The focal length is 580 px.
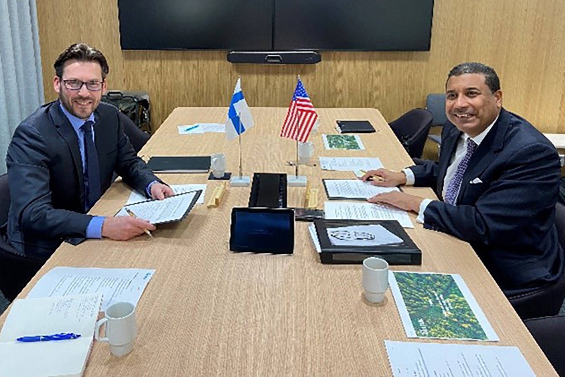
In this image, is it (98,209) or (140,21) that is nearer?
(98,209)

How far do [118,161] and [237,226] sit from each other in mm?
977

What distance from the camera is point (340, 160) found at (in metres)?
2.97

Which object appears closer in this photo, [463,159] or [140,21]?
[463,159]

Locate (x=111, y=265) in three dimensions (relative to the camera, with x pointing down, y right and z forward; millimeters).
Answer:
(237, -524, 1779)

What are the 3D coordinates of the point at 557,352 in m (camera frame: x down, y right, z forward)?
(0.45, 0.75, 1.58)

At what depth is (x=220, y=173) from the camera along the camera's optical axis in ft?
8.73

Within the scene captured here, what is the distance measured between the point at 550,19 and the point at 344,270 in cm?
409

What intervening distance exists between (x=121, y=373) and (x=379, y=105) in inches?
168

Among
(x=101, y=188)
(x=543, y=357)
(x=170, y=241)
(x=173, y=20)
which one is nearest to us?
(x=543, y=357)

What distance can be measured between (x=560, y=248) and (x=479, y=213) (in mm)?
356

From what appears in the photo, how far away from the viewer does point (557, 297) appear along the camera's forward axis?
199cm

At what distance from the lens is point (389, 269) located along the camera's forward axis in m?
1.78

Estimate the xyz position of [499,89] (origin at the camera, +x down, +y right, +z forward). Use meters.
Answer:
(-0.37, 0.82, 2.19)

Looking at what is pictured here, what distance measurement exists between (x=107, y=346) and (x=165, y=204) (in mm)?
888

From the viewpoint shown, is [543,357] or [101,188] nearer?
[543,357]

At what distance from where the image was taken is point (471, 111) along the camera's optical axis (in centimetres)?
220

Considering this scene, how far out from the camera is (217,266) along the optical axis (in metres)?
1.79

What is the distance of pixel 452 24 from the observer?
494 centimetres

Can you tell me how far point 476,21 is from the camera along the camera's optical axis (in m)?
4.91

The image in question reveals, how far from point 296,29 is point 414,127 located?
152 centimetres

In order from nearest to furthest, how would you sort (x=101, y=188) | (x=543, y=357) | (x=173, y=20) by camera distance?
(x=543, y=357) < (x=101, y=188) < (x=173, y=20)

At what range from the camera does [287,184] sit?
8.41ft
